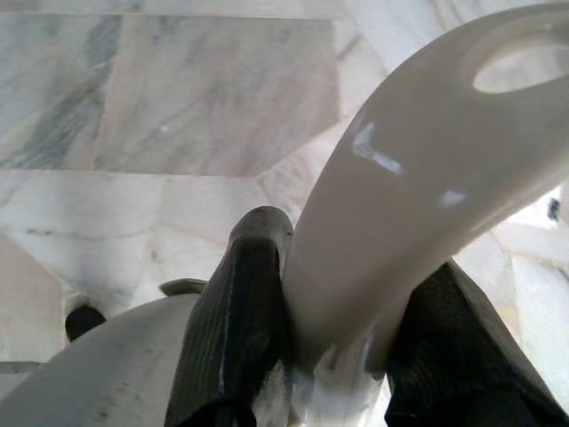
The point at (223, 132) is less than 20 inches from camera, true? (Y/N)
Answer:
N
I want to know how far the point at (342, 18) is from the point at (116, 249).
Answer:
About 24.0 inches
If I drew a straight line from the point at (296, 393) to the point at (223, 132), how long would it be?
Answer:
About 25.0 inches
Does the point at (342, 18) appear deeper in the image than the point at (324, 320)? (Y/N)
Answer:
Y
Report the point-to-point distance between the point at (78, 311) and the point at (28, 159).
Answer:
About 11.9 inches
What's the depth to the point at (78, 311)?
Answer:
About 24.7 inches
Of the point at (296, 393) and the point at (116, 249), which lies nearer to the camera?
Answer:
The point at (296, 393)
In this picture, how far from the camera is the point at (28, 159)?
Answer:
About 26.6 inches
